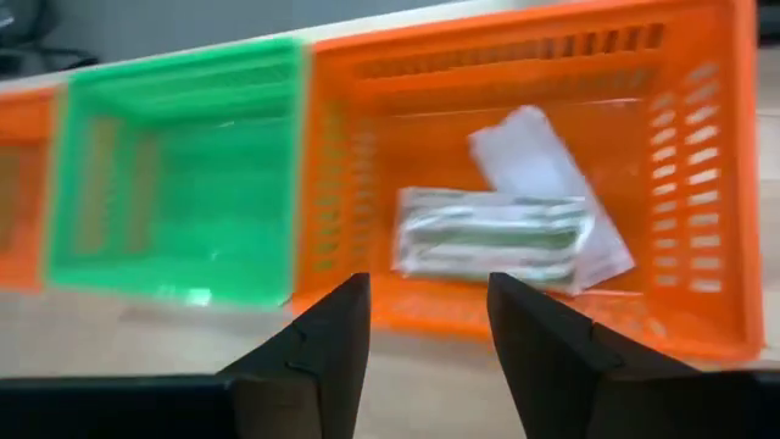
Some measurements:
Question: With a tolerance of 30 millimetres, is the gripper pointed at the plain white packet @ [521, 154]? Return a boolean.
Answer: False

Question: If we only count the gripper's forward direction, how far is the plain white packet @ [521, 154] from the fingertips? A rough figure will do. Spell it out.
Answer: Eighty-one millimetres.

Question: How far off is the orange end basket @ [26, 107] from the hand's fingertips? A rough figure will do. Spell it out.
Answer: Two hundred eighty-eight millimetres.

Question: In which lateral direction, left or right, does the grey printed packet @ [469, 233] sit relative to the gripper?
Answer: Right.

